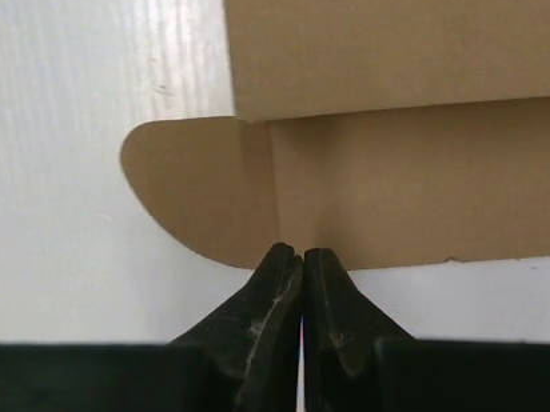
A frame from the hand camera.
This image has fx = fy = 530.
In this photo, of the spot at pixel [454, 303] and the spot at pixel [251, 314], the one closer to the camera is the spot at pixel [251, 314].
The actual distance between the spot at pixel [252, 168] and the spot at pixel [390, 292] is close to 3 in.
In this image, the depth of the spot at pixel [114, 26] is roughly 7 in.
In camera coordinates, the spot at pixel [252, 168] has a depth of 7 in.
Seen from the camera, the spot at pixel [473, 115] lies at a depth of 7 in.
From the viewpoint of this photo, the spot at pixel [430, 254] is 7 in away.
